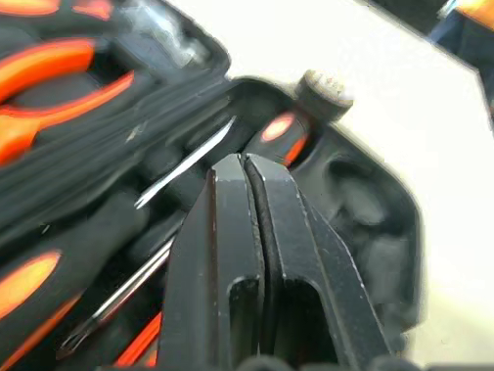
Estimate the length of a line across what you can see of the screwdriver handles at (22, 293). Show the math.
Physical size ≈ 2.2 cm
Edge pixels: (1, 269), (52, 328)
Size in the image = √((52 − 1)² + (328 − 269)²) = 78 px
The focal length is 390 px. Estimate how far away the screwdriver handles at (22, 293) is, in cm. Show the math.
Distance = focal length × physical size ÷ size in the image = 390 × 2.2 ÷ 78 = 11.0 cm
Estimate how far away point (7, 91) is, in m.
0.155
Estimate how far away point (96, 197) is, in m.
0.137
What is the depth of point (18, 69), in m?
0.159
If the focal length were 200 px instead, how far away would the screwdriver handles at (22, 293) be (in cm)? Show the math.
Distance = focal length × physical size ÷ size in the image = 200 × 2.2 ÷ 78 = 5.6 cm
